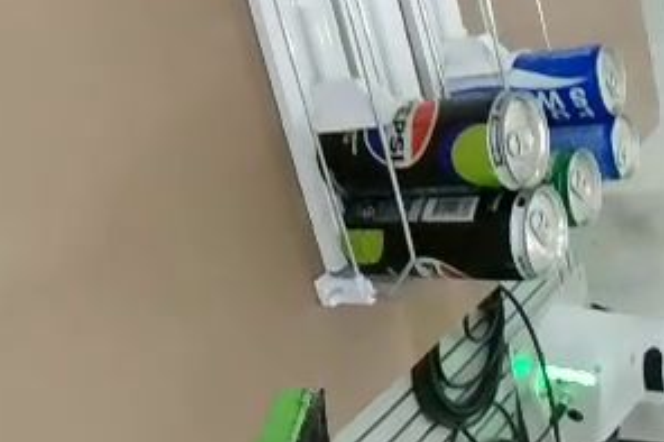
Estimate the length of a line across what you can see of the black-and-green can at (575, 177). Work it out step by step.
Physical size ≈ 4.9 cm
Edge pixels: (570, 150), (586, 223)
Size in pixels = √((586 - 570)² + (223 - 150)²) = 75 px
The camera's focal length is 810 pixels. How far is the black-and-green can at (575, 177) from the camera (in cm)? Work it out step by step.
Distance from the camera = focal length × physical size / size in pixels = 810 × 4.9 / 75 = 52.9 cm
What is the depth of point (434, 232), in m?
0.47
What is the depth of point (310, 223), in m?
0.51
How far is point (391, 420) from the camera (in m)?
0.79
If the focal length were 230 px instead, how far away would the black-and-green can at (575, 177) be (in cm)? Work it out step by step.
Distance from the camera = focal length × physical size / size in pixels = 230 × 4.9 / 75 = 15.0 cm
